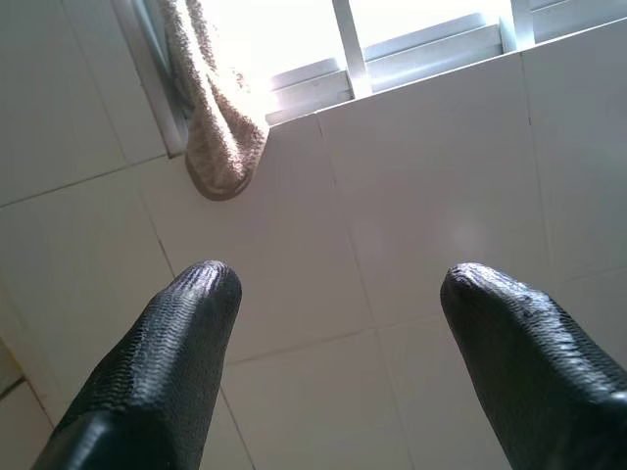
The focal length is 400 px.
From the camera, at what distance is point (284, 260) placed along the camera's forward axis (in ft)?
1.361

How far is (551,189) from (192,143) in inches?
13.68

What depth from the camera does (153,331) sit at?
0.065 metres

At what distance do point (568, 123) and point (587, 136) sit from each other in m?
0.023

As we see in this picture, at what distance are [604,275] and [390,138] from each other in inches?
10.75

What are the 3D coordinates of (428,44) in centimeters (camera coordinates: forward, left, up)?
(44.0, -12.6, 21.2)

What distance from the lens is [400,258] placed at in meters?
0.413

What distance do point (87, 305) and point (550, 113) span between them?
0.511 m

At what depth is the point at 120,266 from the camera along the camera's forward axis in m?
0.420

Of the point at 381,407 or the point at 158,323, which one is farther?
the point at 381,407

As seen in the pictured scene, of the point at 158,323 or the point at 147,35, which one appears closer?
the point at 158,323

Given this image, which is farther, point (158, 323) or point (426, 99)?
point (426, 99)

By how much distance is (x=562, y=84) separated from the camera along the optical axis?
36.4cm

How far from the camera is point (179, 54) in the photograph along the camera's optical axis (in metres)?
0.342

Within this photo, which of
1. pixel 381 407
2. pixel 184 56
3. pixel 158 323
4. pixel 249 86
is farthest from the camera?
pixel 381 407

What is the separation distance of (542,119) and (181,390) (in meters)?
0.411

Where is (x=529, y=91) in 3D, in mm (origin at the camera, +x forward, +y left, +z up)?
(366, -198, 133)

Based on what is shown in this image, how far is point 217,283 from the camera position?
0.283 ft

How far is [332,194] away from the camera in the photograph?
0.394m

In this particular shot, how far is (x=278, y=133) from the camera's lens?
1.237 feet

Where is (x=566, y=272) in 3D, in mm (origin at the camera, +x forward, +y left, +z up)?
(417, -265, -39)

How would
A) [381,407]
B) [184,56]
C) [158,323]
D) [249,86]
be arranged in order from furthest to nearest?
1. [381,407]
2. [249,86]
3. [184,56]
4. [158,323]

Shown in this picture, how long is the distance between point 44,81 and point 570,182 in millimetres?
510
